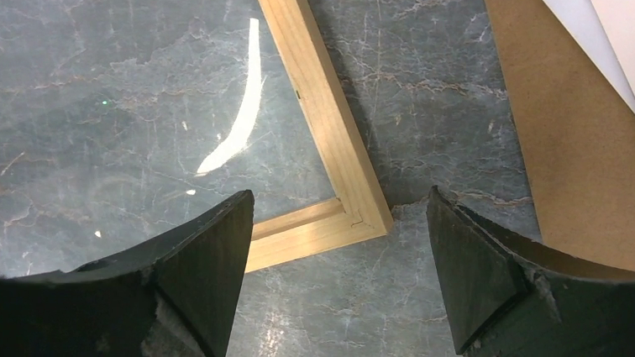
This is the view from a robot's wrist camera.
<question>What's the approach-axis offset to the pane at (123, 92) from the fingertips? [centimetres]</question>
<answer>8.1 cm more.</answer>
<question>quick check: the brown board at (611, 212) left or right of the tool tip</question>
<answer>Going by the photo, right.</answer>
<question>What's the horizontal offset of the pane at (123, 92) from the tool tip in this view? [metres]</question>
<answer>Best guess: 0.127 m to the left.</answer>
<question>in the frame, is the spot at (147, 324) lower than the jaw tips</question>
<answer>Yes.</answer>
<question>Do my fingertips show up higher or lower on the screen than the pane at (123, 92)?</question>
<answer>The fingertips are lower in the image.</answer>
